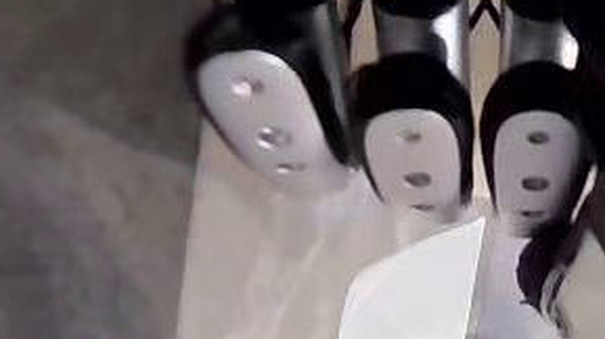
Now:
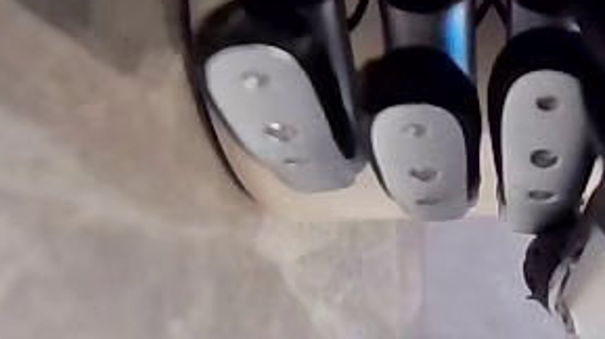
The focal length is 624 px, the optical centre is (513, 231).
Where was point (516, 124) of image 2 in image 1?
moved
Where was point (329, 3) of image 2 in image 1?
on the gripper
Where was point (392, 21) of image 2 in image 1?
on the gripper
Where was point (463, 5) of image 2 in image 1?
on the gripper
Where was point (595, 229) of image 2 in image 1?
on the gripper
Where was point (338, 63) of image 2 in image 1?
on the gripper
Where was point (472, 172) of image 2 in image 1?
on the gripper
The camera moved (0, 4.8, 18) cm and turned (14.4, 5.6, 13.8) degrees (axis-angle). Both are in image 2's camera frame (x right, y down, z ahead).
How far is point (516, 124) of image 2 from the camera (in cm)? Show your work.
Match in image 1: it moved, so can't triangulate
Estimated depth ≈ 8.9 cm
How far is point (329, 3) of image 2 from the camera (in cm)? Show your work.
Match in image 1: it moves with the camera, so can't triangulate
Estimated depth ≈ 8.4 cm
